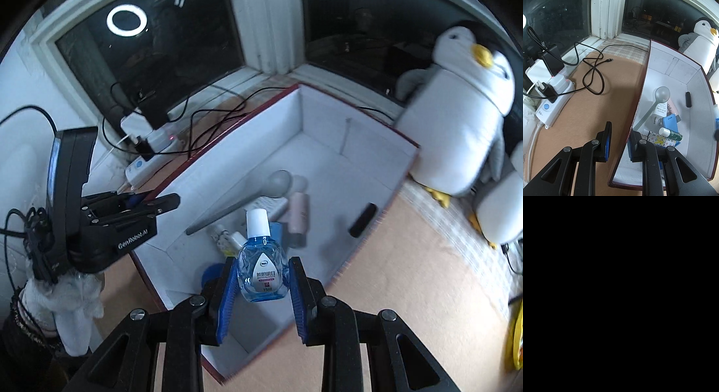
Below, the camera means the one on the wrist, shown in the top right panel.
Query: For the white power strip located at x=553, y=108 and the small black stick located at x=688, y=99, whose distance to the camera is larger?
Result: the small black stick
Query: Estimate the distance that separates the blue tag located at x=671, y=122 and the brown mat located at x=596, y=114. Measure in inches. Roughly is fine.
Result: 7 inches
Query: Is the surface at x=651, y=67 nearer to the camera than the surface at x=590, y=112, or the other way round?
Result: the surface at x=590, y=112
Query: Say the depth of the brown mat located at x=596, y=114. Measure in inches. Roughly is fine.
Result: 8 inches
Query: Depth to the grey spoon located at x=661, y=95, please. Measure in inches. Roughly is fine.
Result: 8 inches
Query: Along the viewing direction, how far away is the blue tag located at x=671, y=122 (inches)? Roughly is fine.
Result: 7 inches
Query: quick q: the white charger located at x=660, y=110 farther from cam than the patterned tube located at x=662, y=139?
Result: yep
